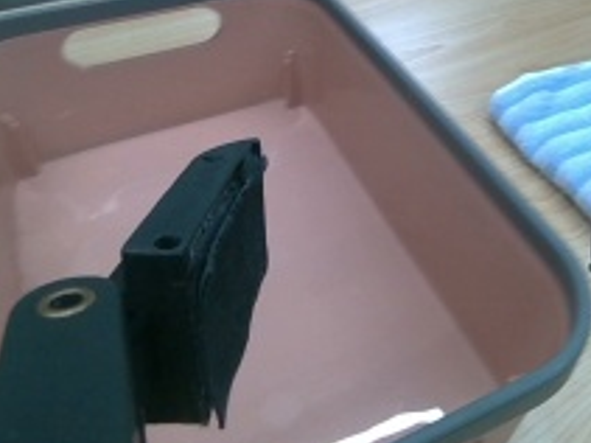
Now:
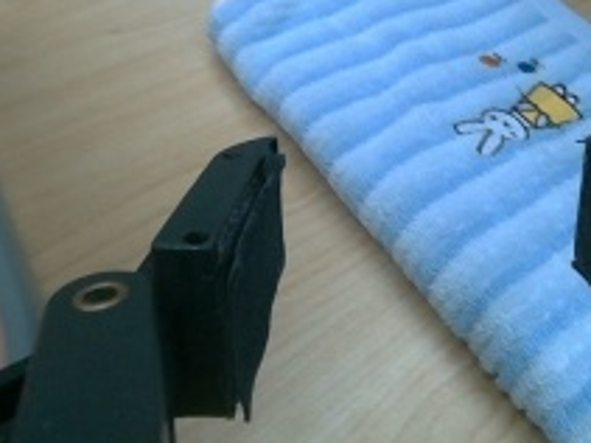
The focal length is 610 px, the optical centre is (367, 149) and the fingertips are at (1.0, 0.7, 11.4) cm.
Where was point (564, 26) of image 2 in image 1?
out of view
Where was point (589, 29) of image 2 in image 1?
out of view
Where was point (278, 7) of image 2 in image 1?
[544, 99]
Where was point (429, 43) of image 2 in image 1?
out of view
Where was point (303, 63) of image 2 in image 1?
[570, 140]
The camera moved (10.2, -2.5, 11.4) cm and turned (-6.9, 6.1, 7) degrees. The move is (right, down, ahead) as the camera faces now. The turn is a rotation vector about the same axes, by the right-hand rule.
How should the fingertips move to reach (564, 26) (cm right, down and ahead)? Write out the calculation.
Same point in image 1: out of view, so can't triangulate
Depth by eye: about 27.9 cm
Right of the camera = (x - centre x) * depth / focal length = (564 - 367) * 27.9 / 610 = 9.0 cm
Down from the camera = (y - centre y) * depth / focal length = (26 - 149) * 27.9 / 610 = -5.6 cm
From the fingertips = (right, down, depth) - fingertips = (9.0, -5.6, 27.9) - (1.0, 0.7, 11.4) = (8.0, -6.3, 16.5) cm
Is that point where the fingertips would close? no
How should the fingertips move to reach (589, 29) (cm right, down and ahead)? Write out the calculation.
Same point in image 1: out of view, so can't triangulate
Depth by eye: about 27.8 cm
Right of the camera = (x - centre x) * depth / focal length = (589 - 367) * 27.8 / 610 = 10.1 cm
Down from the camera = (y - centre y) * depth / focal length = (29 - 149) * 27.8 / 610 = -5.5 cm
From the fingertips = (right, down, depth) - fingertips = (10.1, -5.5, 27.8) - (1.0, 0.7, 11.4) = (9.1, -6.2, 16.4) cm
Is that point where the fingertips would close? no
